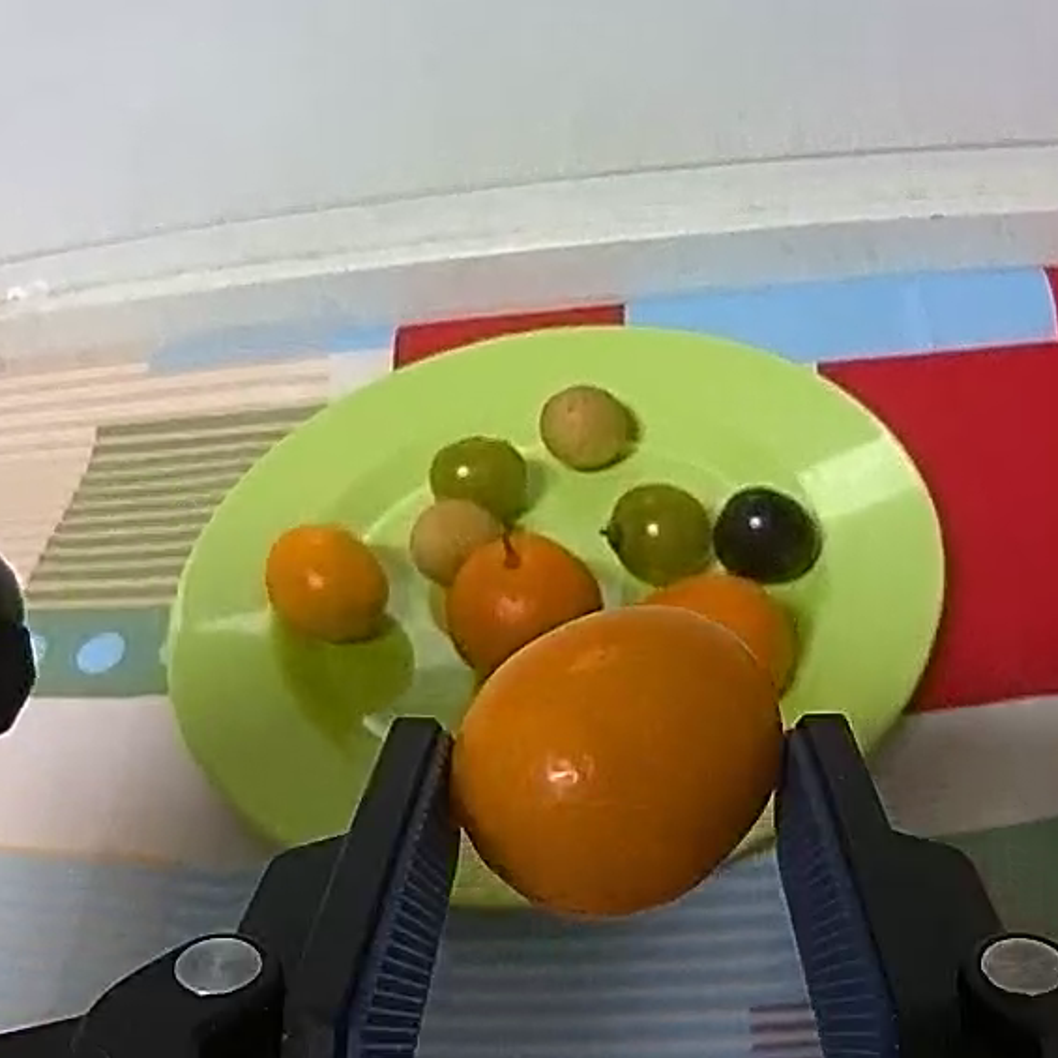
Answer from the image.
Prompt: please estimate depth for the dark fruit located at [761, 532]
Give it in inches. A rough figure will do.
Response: 12 inches.

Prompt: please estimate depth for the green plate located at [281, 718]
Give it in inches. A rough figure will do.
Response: 11 inches.

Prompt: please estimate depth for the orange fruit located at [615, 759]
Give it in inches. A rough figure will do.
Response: 4 inches.

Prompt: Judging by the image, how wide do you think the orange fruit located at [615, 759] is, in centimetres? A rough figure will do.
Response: 3 centimetres.

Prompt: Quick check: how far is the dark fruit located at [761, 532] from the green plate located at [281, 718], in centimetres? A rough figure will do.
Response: 14 centimetres.

